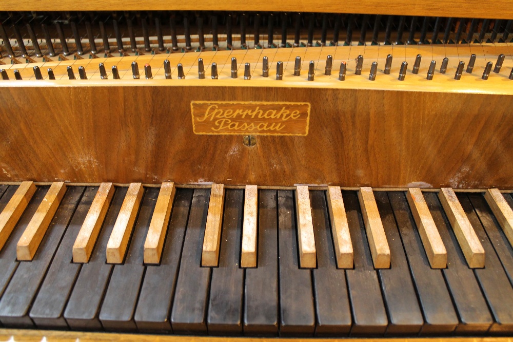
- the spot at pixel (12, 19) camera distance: 21 in
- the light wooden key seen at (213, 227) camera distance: 19 in
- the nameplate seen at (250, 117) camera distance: 19 in
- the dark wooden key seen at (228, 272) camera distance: 18 in
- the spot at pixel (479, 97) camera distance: 18 in
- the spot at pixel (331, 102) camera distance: 19 in
